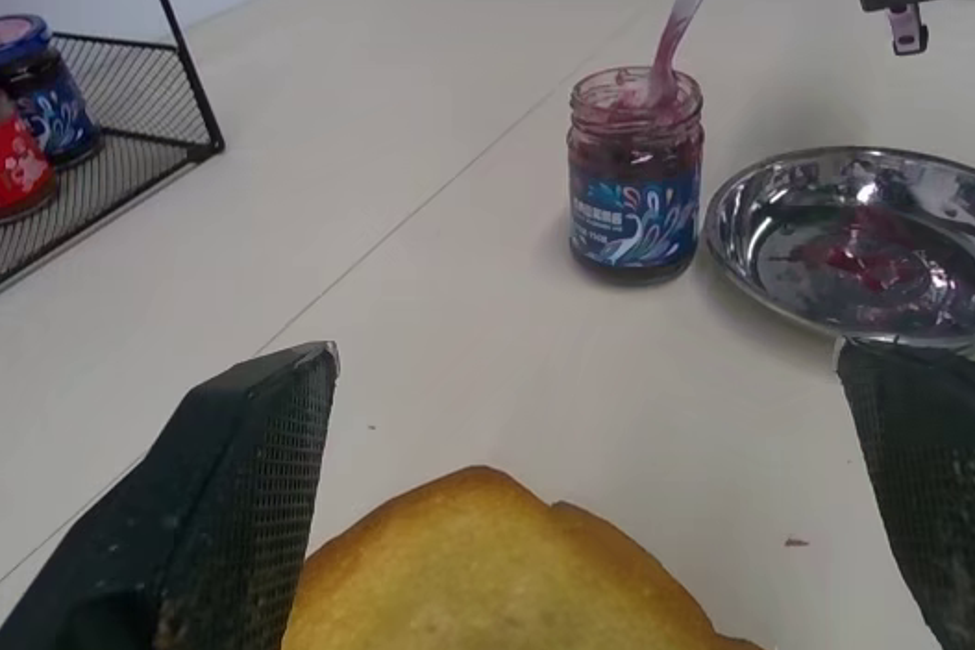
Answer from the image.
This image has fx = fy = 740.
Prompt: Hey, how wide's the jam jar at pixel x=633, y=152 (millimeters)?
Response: Looks like 52mm.

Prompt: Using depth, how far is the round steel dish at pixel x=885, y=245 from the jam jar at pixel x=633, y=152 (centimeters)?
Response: About 12cm apart.

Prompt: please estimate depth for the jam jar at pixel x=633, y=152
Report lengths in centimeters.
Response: 28cm.

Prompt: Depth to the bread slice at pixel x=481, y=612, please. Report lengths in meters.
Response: It's about 0.19m away.

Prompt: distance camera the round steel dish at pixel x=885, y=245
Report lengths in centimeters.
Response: The round steel dish at pixel x=885, y=245 sits about 32cm away.

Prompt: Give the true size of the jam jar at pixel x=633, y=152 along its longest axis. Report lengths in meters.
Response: I'd put the jam jar at pixel x=633, y=152 at 0.09m.

